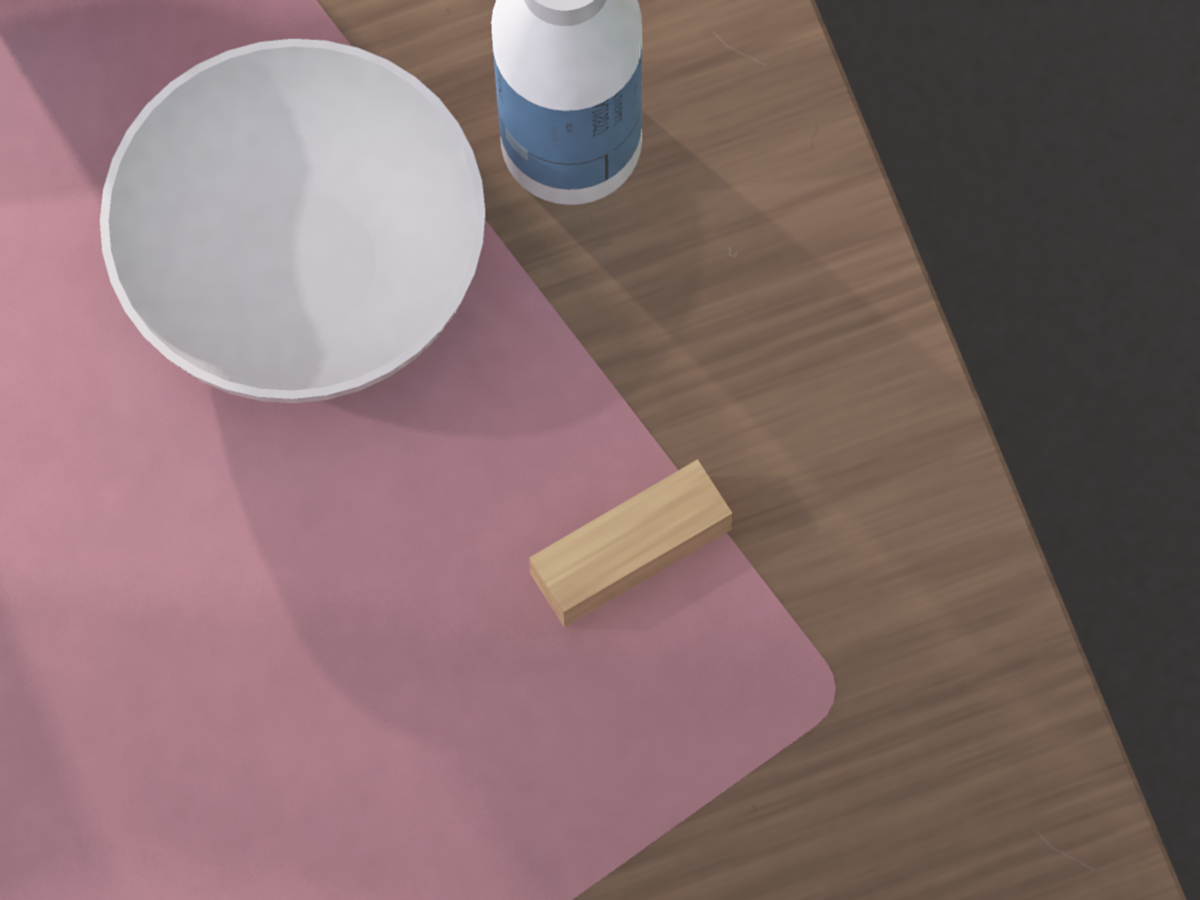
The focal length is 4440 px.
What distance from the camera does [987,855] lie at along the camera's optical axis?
1.537 meters

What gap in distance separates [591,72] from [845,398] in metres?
0.164

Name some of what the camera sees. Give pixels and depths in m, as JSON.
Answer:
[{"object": "block", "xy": [630, 543], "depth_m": 1.552}]

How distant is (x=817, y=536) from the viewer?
5.163 ft

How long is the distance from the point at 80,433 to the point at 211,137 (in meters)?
0.117

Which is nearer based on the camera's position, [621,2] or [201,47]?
[621,2]

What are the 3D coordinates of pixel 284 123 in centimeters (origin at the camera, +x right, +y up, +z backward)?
(-11.4, 11.8, -160.5)

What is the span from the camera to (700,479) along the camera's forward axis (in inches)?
61.38

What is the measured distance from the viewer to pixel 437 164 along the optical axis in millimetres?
1588

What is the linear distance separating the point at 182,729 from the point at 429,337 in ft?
0.533

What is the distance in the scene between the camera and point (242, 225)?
1.607 meters

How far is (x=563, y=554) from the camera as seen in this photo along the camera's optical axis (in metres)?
1.551

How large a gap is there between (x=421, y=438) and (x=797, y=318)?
0.142 meters

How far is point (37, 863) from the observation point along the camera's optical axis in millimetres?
1539

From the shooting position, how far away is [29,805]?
5.069 ft

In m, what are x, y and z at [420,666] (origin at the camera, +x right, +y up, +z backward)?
(-0.063, -0.076, -1.559)
